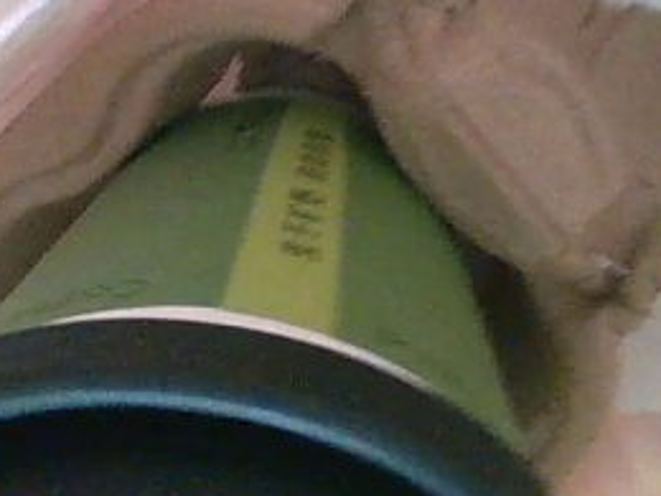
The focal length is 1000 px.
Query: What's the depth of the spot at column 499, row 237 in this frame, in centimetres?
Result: 15.7
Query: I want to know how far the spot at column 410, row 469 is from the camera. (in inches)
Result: 3.3
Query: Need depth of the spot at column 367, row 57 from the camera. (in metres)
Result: 0.154
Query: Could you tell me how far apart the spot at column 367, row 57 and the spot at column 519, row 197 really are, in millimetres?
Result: 32
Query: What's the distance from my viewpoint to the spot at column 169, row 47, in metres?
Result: 0.157
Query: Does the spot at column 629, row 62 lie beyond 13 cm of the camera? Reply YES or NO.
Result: YES
